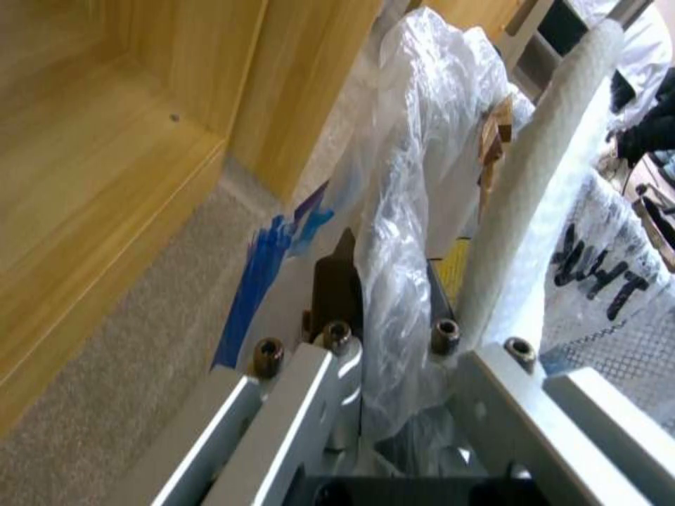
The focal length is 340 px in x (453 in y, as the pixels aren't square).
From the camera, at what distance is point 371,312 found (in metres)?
0.10

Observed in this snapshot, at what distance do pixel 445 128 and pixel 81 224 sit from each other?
42.2 centimetres

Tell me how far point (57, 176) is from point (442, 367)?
48.4cm

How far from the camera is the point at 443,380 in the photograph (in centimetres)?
9.4

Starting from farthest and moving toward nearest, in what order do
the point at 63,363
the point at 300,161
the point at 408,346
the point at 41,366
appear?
the point at 300,161
the point at 63,363
the point at 41,366
the point at 408,346

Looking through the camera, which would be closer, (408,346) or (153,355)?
(408,346)

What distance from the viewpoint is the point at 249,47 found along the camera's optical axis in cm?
45.7

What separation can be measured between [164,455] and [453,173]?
0.13 m

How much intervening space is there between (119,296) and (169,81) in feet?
0.83

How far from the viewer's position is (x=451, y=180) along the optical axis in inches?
6.03

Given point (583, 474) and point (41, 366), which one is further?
point (41, 366)

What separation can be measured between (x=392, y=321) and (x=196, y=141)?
509 mm

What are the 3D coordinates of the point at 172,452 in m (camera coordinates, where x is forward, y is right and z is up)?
(0.068, -0.033, -0.030)

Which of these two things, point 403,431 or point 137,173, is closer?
point 403,431

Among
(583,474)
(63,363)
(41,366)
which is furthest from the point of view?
(63,363)

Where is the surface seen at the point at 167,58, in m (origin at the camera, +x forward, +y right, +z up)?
(0.503, -0.248, 0.218)

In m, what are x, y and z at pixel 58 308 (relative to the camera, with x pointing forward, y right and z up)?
(0.347, -0.283, -0.041)

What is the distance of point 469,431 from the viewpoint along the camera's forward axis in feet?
0.29

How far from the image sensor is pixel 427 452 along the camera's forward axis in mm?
99

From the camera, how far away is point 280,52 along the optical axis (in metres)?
0.53

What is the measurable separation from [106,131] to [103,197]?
3.40 inches

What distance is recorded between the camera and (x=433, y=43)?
0.14 m

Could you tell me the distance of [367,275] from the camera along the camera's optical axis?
0.340 feet
